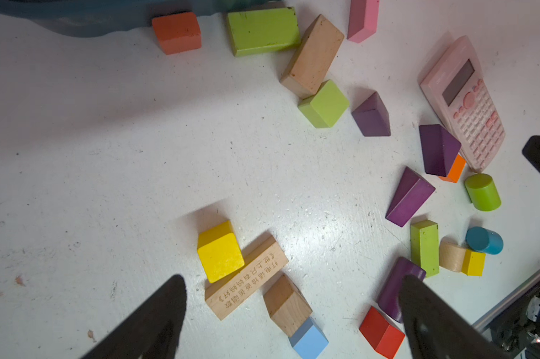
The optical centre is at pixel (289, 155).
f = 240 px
Query: What is the 3D position of the pink calculator relative to the camera, given as x, y, z in cm with axes x right, y down, z forward?
Result: (18.8, -7.6, 27.8)
